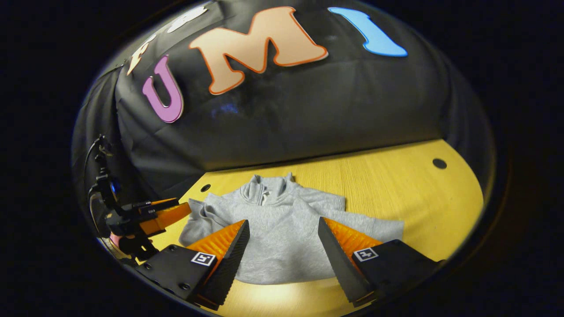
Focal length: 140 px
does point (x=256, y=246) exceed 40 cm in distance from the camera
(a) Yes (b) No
b
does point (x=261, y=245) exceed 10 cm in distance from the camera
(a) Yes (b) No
a
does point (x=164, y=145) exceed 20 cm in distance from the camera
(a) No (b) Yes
b
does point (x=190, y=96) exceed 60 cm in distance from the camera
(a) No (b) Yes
a
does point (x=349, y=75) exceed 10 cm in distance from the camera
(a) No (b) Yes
b
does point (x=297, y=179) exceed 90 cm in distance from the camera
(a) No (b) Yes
a
